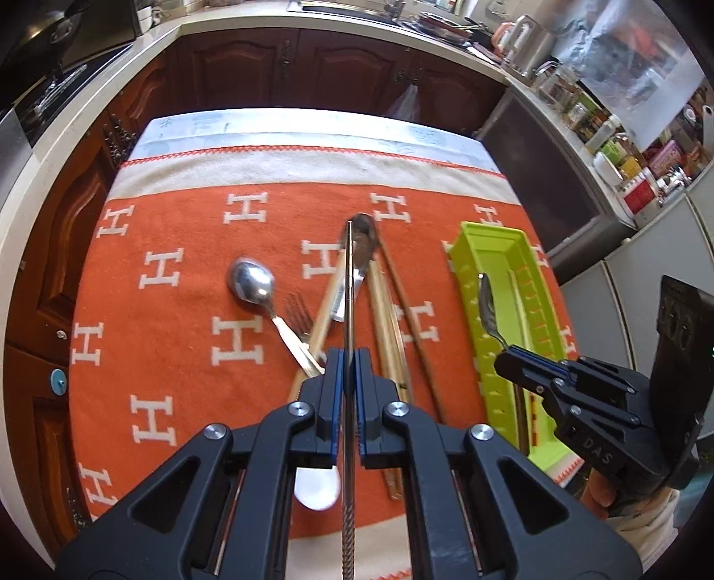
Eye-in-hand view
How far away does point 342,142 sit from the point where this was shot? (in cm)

37.8 cm

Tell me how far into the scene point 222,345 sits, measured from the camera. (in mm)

220 mm

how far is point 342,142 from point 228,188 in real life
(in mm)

187 mm

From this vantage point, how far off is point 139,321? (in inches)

8.0 in

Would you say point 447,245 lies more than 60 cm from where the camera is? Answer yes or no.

no

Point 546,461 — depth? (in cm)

22.1 cm

